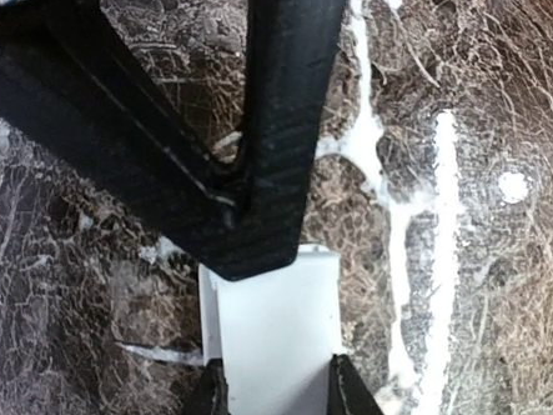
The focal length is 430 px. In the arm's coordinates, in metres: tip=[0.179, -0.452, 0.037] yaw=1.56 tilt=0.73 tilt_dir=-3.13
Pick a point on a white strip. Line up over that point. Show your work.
White strip: at (269, 315)
Where the gripper would land: (280, 371)
Error right in the image ≈ -0.003 m
Error up in the image ≈ 0.015 m
Image right, in the arm's axes = (cos(yaw), sin(yaw)) = (cos(1.56), sin(1.56)) = (0.011, 1.000)
Image up, in the arm's axes = (-sin(yaw), cos(yaw)) = (-1.000, 0.011)
Move = error right × image right + error up × image up = -0.003 × (0.011, 1.000) + 0.015 × (-1.000, 0.011) = (-0.015, -0.003) m
New position = tip + move = (0.179, -0.452) + (-0.015, -0.003) = (0.164, -0.455) m
Length of the move = √((-0.015)² + (-0.003)²) = 0.015 m
Already lined up (within 0.02 m)? 0.015 < 0.02, so yes
